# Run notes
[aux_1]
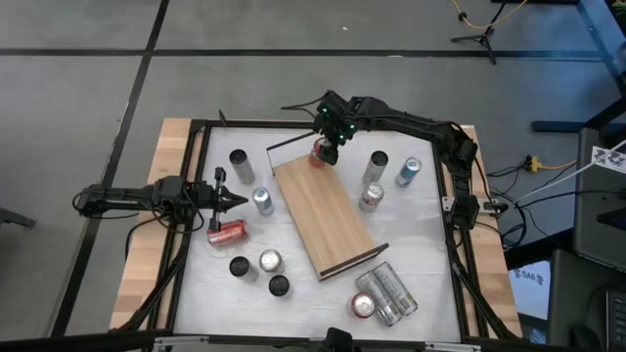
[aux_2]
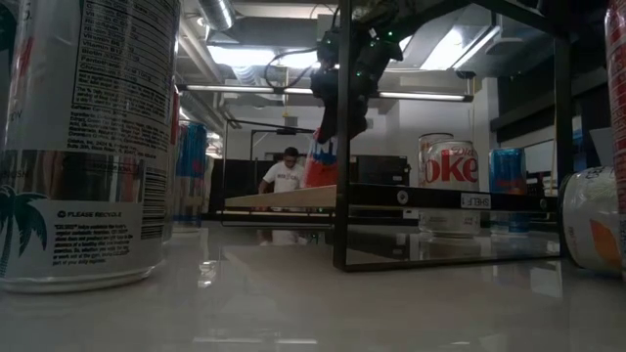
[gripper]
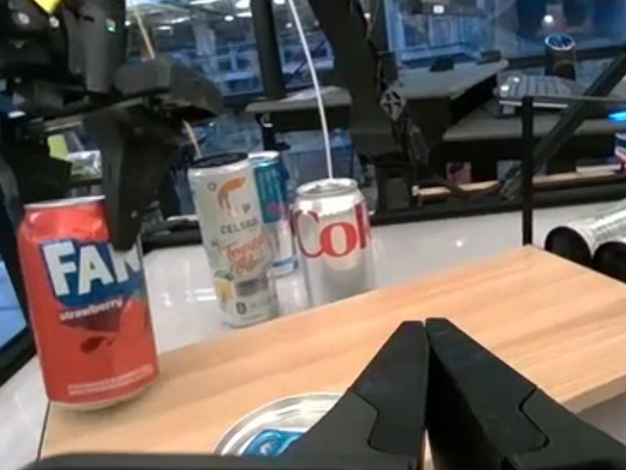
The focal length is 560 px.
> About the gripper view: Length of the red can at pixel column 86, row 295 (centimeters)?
12.4
